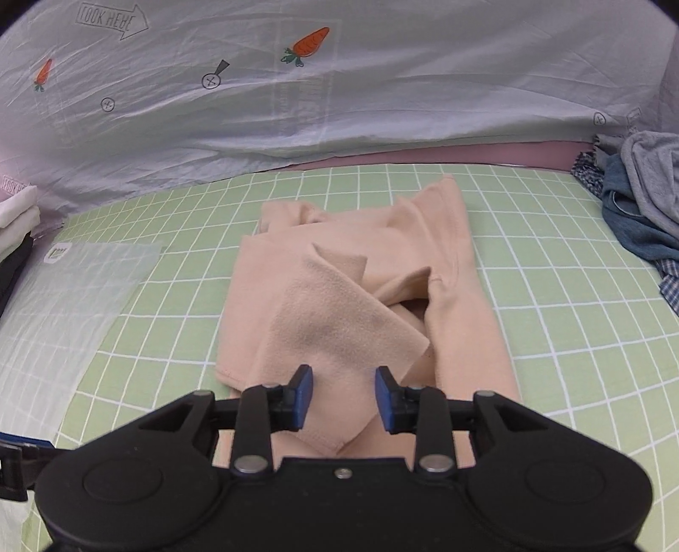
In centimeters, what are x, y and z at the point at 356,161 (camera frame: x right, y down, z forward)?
(1.4, -18.8, 42.0)

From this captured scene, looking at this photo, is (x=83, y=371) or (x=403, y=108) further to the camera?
(x=403, y=108)

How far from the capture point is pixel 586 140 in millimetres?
363

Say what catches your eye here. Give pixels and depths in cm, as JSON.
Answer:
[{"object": "grey printed sheet", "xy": [340, 85], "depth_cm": 35.9}]

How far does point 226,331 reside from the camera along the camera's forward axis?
0.210 metres

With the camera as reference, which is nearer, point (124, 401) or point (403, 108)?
point (124, 401)

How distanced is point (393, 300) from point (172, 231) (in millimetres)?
313

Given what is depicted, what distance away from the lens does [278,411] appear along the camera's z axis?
93 millimetres

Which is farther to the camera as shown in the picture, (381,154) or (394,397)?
(381,154)

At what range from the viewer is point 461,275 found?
0.239m

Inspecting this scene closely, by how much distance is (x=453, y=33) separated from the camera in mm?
292

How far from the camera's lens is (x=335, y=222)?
1.006ft

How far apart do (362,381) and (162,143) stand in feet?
1.626

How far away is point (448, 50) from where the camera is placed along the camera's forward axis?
0.313 meters

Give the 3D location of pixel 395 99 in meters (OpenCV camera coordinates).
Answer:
(0.068, -0.268, 0.373)

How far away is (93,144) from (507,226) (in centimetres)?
65.7

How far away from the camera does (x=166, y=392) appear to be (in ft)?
0.690

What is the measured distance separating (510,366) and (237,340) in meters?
0.181
